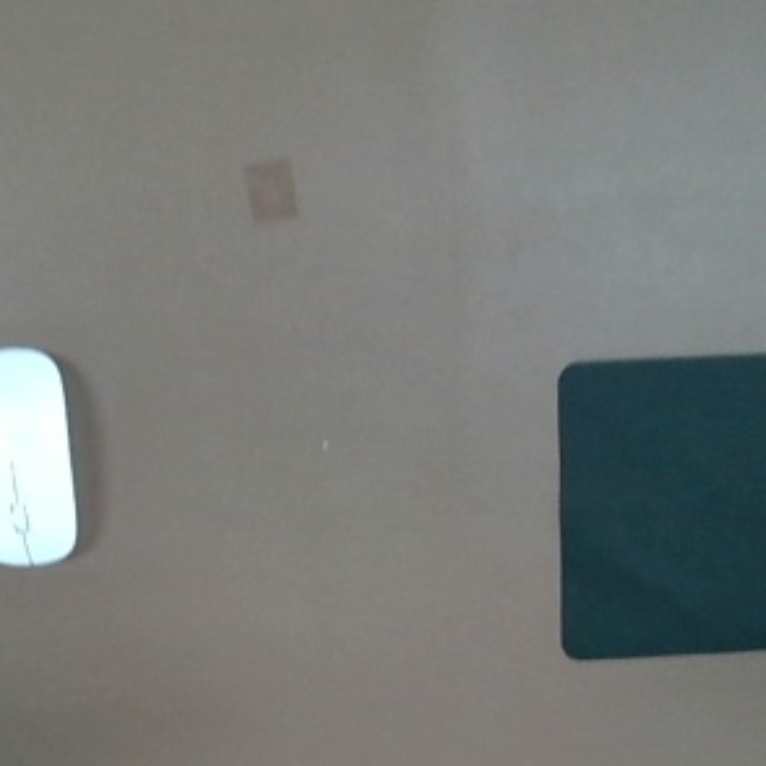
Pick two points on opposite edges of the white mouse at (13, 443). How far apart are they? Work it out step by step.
Actual size ≈ 11.2 cm
Edge pixels: (4, 351), (25, 566)
Apparent size = √((25 − 4)² + (566 − 351)²) = 216 px
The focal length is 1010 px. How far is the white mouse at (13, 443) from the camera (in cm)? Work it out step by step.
Depth = focal length × actual size ÷ apparent size = 1010 × 11.2 ÷ 216 = 52.4 cm
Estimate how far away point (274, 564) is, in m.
0.543
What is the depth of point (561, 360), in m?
0.523
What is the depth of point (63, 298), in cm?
51.6
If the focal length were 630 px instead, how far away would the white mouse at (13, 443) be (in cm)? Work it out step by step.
Depth = focal length × actual size ÷ apparent size = 630 × 11.2 ÷ 216 = 32.7 cm
